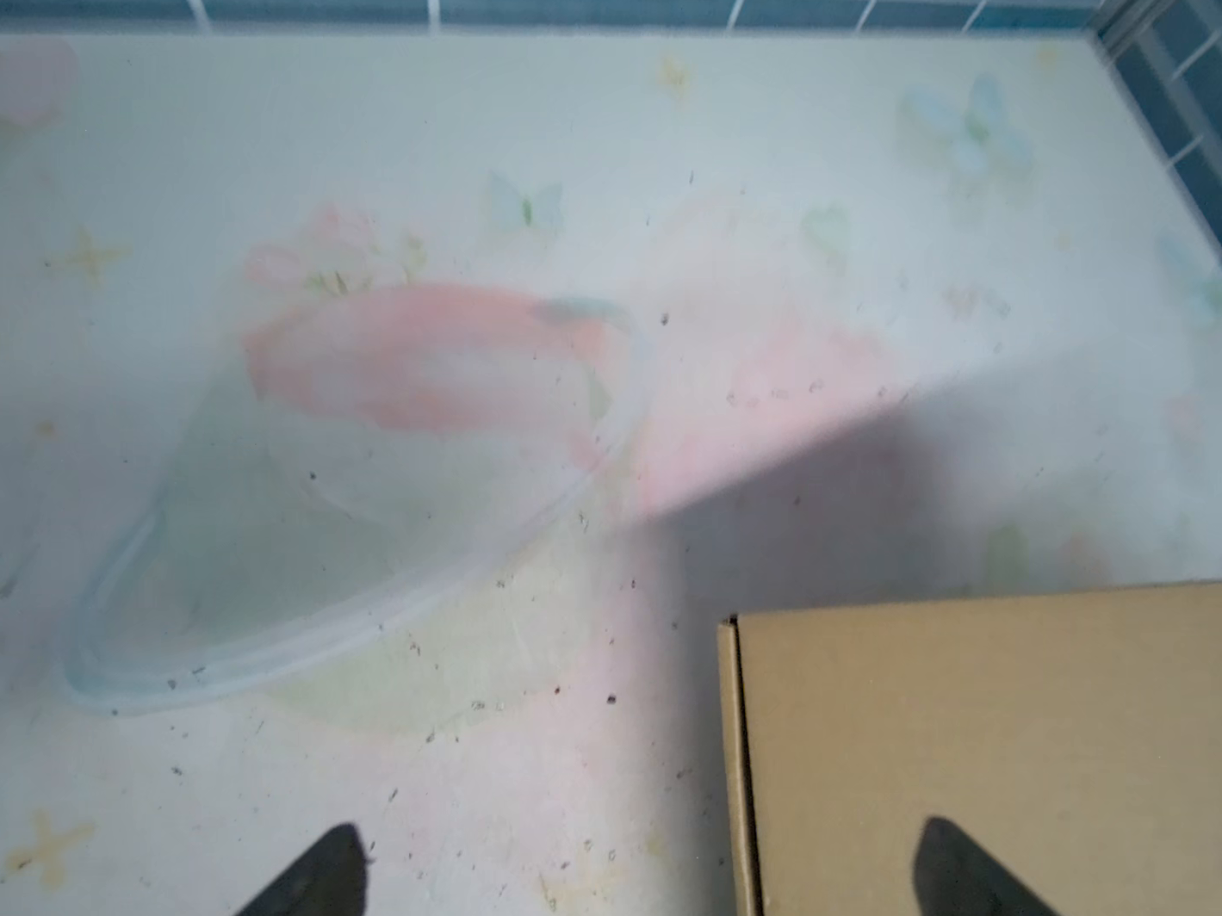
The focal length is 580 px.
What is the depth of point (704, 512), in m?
0.303
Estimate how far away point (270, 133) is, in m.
0.295
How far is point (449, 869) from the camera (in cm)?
23.0
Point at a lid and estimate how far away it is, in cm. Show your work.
Location: (407, 422)
Endpoints: (249, 333), (416, 614)
Apparent size = sqrt((416 - 249)^2 + (614 - 333)^2) = 327 px
Physical size: about 14.3 cm
Distance = focal length * physical size / apparent size = 580 * 14.3 / 327 = 25.4 cm
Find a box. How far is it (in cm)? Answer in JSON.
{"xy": [1125, 727], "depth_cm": 18.5}
